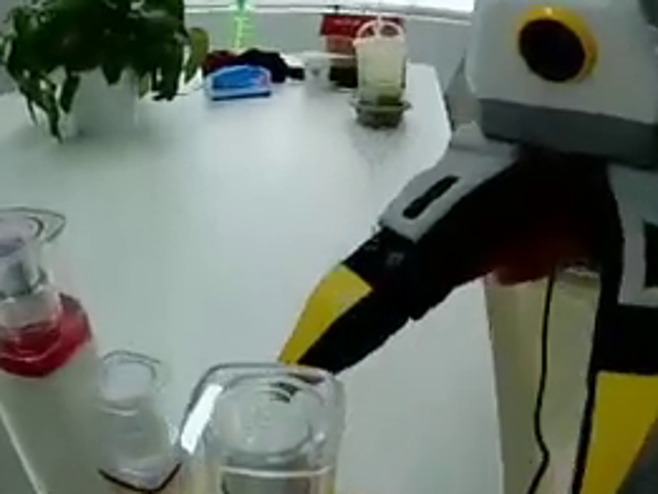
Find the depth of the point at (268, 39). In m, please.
2.202 meters

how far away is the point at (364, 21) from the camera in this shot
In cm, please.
124.4 centimeters

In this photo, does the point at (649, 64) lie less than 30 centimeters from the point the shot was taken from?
yes

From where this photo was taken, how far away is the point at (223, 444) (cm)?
8.3 centimeters

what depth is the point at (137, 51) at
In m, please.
0.757 meters

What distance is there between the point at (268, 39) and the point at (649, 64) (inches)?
89.0 inches

